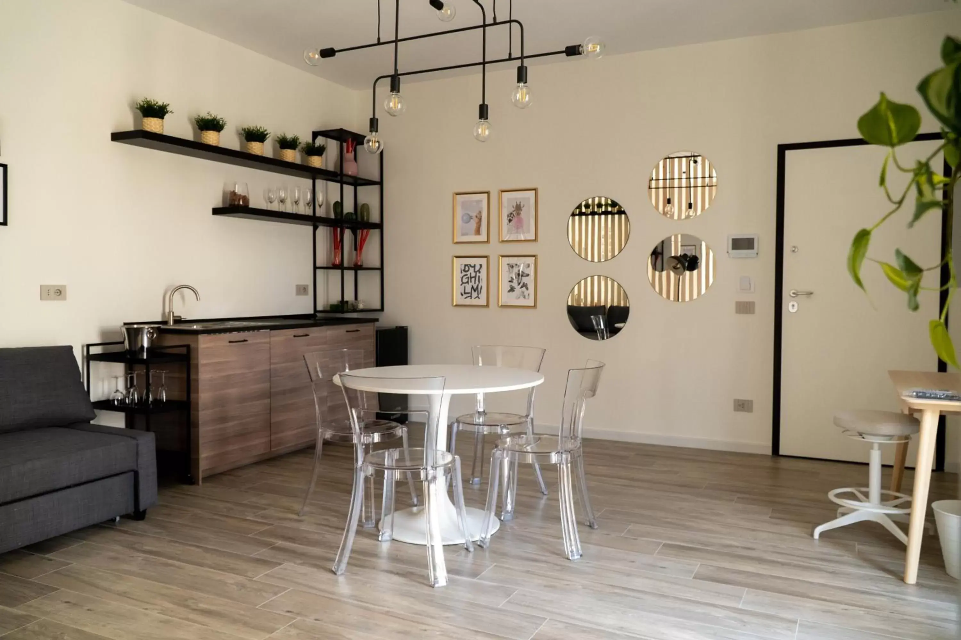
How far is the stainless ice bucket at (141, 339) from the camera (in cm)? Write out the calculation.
Edge pixels: (121, 330), (157, 330)
Real size ≈ 21.1 cm
Apparent size = 157 - 121 = 36 px
Focal length ≈ 740 px
Distance from the camera = focal length * real size / apparent size = 740 * 21.1 / 36 = 433.7 cm
